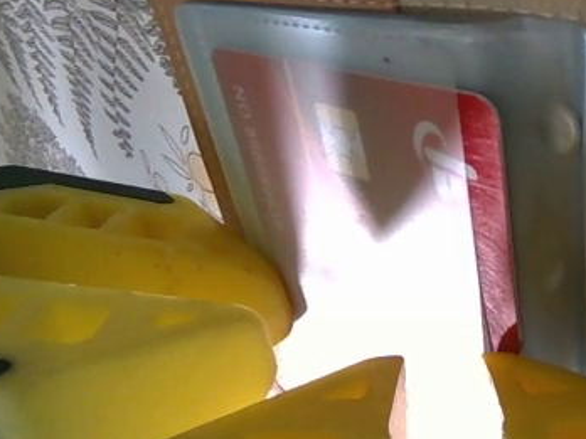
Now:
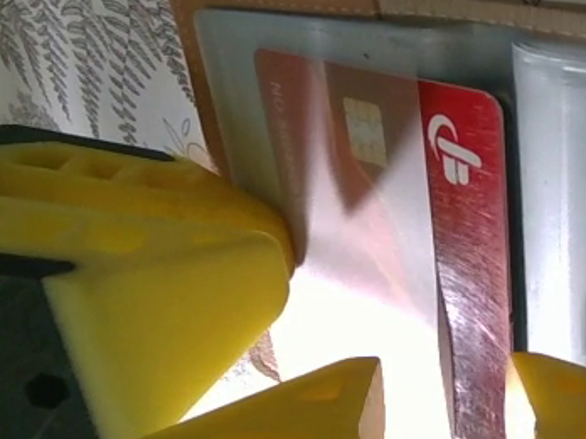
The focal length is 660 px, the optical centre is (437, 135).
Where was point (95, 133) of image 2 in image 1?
[88, 142]
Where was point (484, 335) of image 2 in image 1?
hidden
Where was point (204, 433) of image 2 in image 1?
on the gripper
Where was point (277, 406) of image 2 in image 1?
on the gripper
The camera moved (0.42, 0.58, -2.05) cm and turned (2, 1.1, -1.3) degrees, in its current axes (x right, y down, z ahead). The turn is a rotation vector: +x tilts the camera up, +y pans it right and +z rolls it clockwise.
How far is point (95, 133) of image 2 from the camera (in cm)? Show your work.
In image 1: (88, 142)
Lens distortion: small
Corrected for the turn = (88, 142) rotated by (-2, -1.1, 1.3) degrees = (71, 157)
Parallax in x = 71 - 95 = -24 px
Pixels from centre = 71 - 437 = -366 px
Depth = (focal length * move right - pixels from centre * move ahead) / parallax = (660 * 0.42 - (-366) * (-2.05)) / (-24) = (277.2 - 750.3) / (-24) = -473.1 / (-24) = 19.7 cm
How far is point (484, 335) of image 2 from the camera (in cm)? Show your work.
In image 1: hidden, so can't triangulate
Depth by eye ≈ 11.4 cm
